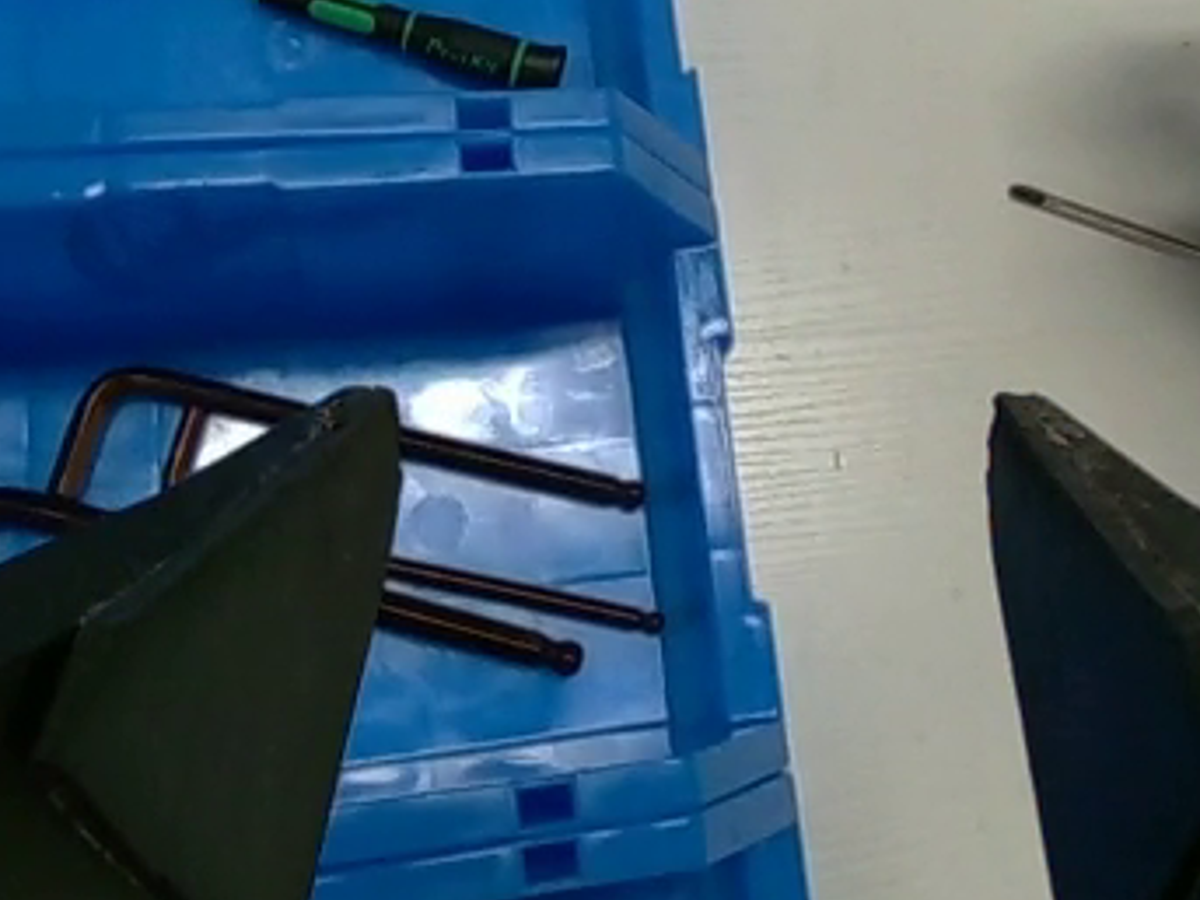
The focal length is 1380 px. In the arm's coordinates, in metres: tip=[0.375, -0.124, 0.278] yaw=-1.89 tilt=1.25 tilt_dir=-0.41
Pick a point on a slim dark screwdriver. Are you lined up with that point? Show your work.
Slim dark screwdriver: at (362, 15)
Going straight down, the gripper lands at: (491, 636)
Error right in the picture ≈ -0.053 m
Error up in the picture ≈ 0.185 m
Picture right, in the arm's axes = (cos(yaw), sin(yaw)) = (cos(-1.89), sin(-1.89)) = (-0.314, -0.949)
Picture up, in the arm's axes = (-sin(yaw), cos(yaw)) = (0.949, -0.314)
Move = error right * picture right + error up * picture up = -0.053 * (-0.314, -0.949) + 0.185 * (0.949, -0.314) = (0.192, -0.008) m
Goal = tip + move = (0.375, -0.124) + (0.192, -0.008) = (0.567, -0.132) m
Length of the move = sqrt(0.192^2 + (-0.008)^2) = 0.192 m
Lined up (within 0.02 m)? 0.192 >= 0.02, so no
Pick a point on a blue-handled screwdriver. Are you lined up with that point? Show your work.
Blue-handled screwdriver: at (1135, 229)
Going straight down, the gripper lands at: (491, 636)
Error right in the picture ≈ 0.211 m
Error up in the picture ≈ 0.142 m
Picture right, in the arm's axes = (cos(yaw), sin(yaw)) = (cos(-1.89), sin(-1.89)) = (-0.314, -0.949)
Picture up, in the arm's axes = (-sin(yaw), cos(yaw)) = (0.949, -0.314)
Move = error right * picture right + error up * picture up = 0.211 * (-0.314, -0.949) + 0.142 * (0.949, -0.314) = (0.069, -0.245) m
Goal = tip + move = (0.375, -0.124) + (0.069, -0.245) = (0.444, -0.369) m
Length of the move = sqrt(0.069^2 + (-0.245)^2) = 0.255 m
Lined up (within 0.02 m)? 0.255 >= 0.02, so no
